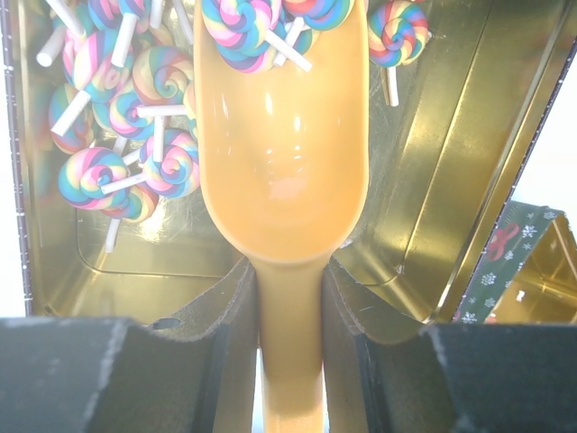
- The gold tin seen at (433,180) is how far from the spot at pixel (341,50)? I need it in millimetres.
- About 93 mm, straight-line.
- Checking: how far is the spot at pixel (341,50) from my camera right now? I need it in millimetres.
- 119 mm.
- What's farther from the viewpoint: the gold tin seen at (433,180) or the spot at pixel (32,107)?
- It would be the gold tin seen at (433,180).
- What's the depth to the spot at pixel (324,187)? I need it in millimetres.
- Its depth is about 121 mm.
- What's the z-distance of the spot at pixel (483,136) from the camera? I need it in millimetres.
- 155 mm or so.
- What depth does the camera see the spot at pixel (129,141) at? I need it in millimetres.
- The depth is 150 mm.
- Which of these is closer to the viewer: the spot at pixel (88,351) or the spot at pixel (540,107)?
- The spot at pixel (88,351), I think.
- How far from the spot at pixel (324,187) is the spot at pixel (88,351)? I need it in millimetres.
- About 96 mm.
